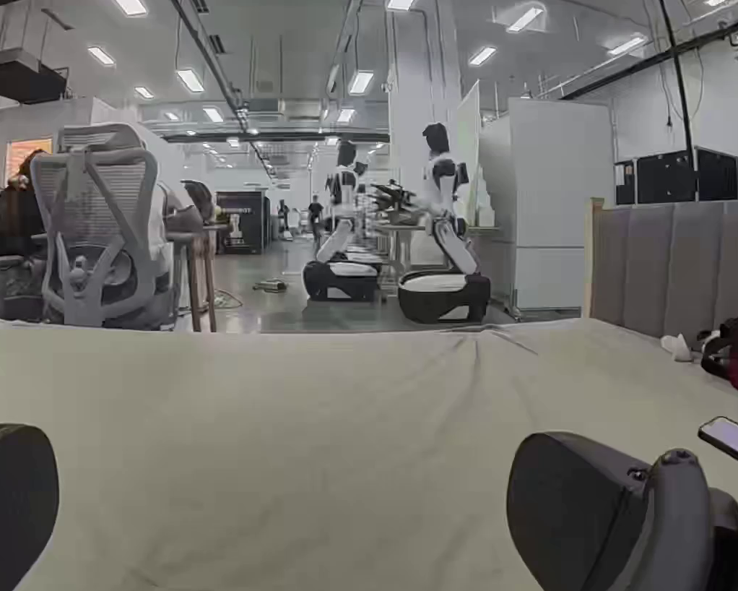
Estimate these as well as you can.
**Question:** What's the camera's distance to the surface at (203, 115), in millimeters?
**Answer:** The depth is 7106mm.

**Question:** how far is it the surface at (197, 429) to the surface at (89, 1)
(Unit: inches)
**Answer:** They're about 294.0in apart.

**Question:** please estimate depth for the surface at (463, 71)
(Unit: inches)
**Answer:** The depth is 255.2in.

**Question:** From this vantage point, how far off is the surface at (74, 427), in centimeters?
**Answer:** Its depth is about 46.7cm.

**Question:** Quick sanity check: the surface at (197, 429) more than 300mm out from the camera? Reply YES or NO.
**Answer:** YES.

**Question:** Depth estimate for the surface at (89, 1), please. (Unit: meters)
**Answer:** The depth is 4.344m.

